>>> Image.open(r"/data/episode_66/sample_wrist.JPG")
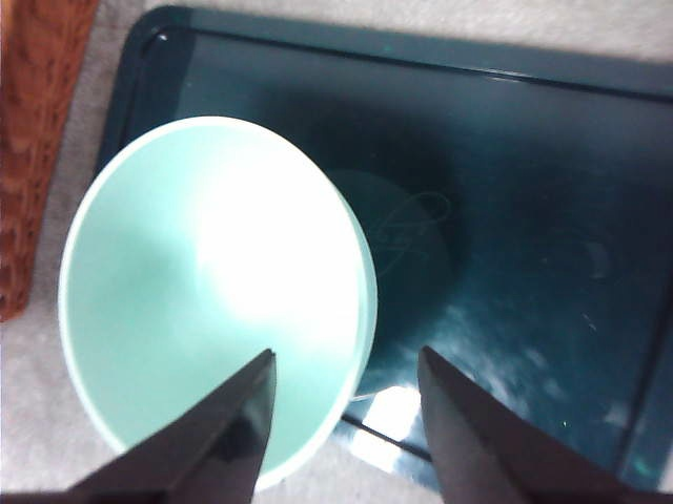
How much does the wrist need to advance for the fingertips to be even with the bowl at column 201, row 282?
8.4 centimetres.
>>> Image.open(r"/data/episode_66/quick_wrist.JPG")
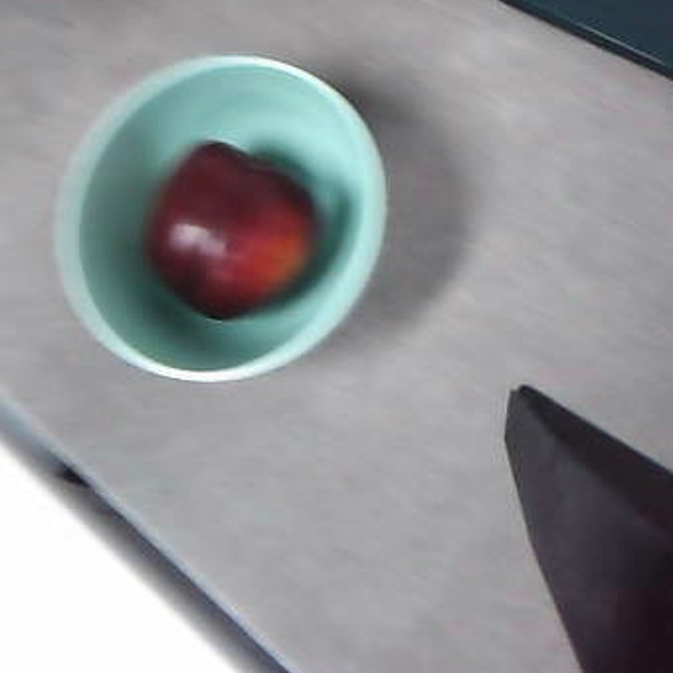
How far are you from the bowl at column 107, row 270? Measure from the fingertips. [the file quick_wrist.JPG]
21.5 centimetres.
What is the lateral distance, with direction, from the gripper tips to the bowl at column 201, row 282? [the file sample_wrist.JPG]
Left: 6.3 centimetres.
